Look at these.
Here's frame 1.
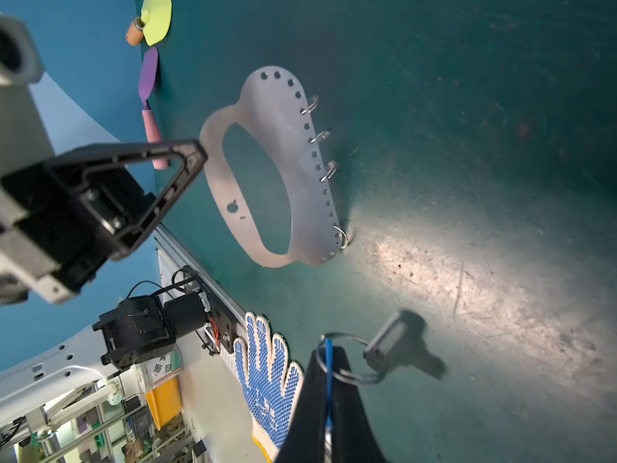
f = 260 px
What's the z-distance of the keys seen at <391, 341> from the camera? 21.7 cm
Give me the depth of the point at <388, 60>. 16.6 cm
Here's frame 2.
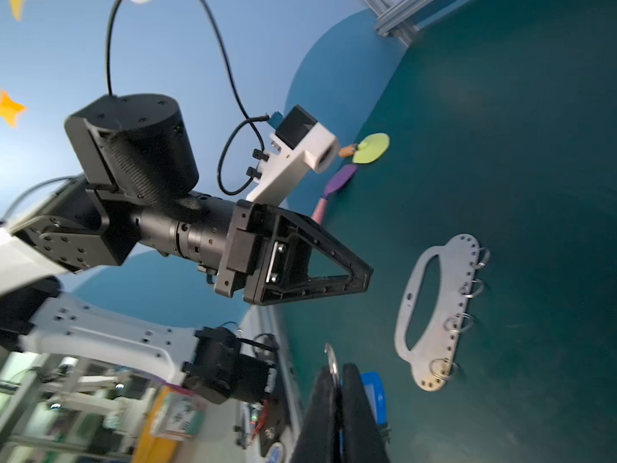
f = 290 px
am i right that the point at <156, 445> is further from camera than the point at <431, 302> Yes
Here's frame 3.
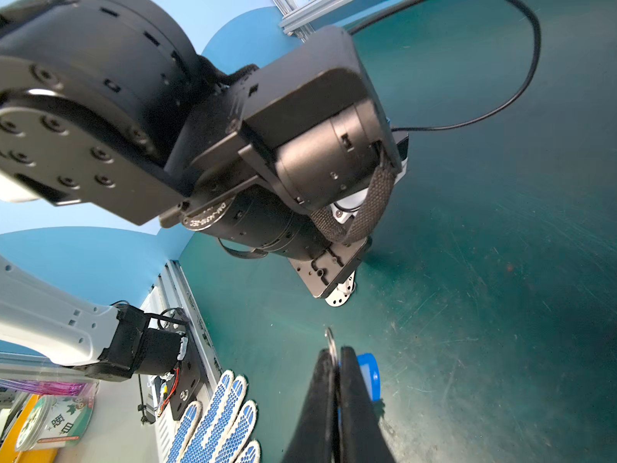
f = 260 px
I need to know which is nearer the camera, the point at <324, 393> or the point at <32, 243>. The point at <324, 393>
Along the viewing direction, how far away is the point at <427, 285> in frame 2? 31.9 cm
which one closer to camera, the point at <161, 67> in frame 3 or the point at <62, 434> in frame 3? The point at <161, 67> in frame 3
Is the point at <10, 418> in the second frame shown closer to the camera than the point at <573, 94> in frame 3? No
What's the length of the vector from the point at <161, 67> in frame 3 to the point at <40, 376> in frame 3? 81.3 cm
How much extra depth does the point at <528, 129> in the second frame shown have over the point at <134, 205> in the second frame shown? 3.8 cm
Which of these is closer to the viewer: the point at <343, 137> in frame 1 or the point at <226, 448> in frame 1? The point at <343, 137> in frame 1
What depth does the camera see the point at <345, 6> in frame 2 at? 67.0 cm
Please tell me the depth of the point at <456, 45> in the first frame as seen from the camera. 13.6 cm
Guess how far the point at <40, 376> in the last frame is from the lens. 64.6 cm
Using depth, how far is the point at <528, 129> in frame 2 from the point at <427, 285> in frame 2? 19.3 cm
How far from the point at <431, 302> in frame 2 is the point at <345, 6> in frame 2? 69.3 cm
